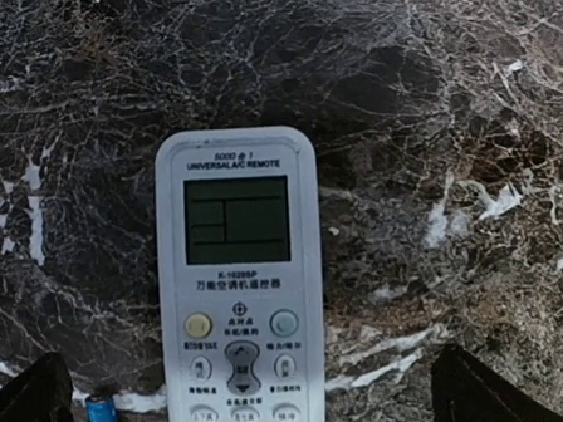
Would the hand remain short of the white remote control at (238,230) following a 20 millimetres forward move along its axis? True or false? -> True
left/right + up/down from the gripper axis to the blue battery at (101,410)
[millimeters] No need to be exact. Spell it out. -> Left by fifty-three millimetres and down by fifty millimetres
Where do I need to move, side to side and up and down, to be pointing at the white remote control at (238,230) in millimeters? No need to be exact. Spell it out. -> Left by four millimetres and up by fifteen millimetres
